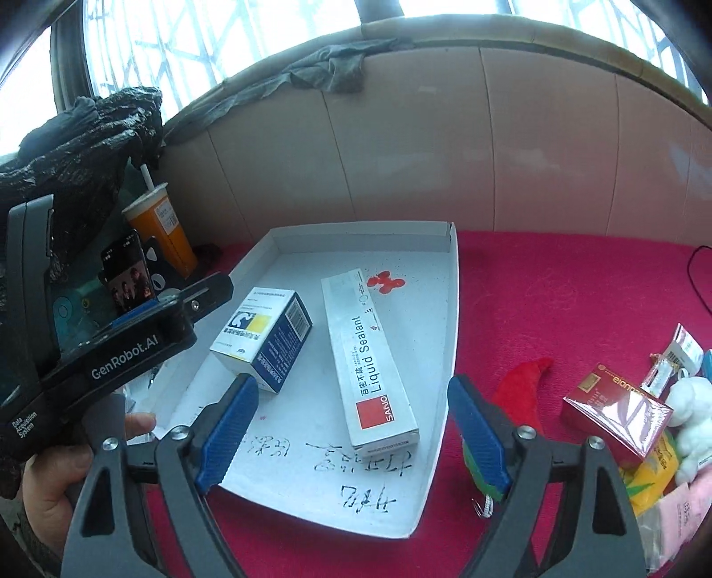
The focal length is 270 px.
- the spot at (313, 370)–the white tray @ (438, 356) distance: 10.8 cm
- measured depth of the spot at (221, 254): 44.8 cm
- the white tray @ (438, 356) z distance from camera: 21.7 cm
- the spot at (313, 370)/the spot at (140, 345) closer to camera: the spot at (140, 345)
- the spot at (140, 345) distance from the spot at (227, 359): 11.8 cm
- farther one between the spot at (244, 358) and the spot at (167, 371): the spot at (167, 371)
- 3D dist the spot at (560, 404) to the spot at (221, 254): 51.8 cm
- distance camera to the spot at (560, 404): 15.3 cm
